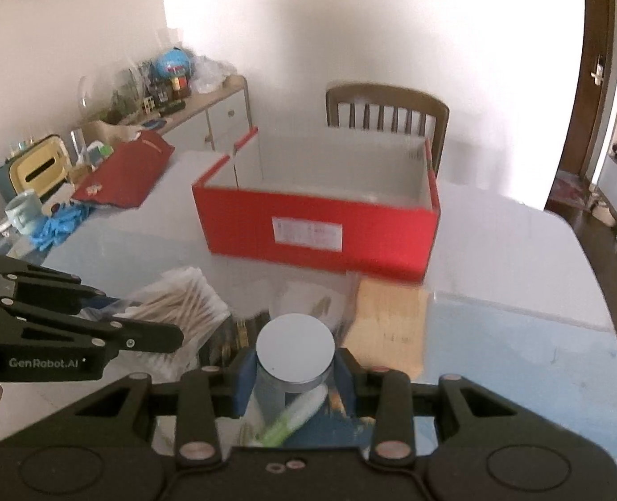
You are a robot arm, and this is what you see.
Need depth of the red folder located at [130, 170] from the camera.
59.1 centimetres

From where the camera sits, does the silver lid located at [295, 348] lie nearer than the spot at pixel [123, 267]? (Y/N)
Y

How far does the camera sit from the mug located at [25, 212]?
49.6 centimetres

Can you tell how far the spot at pixel [512, 332] is from the camera?
31.5 centimetres

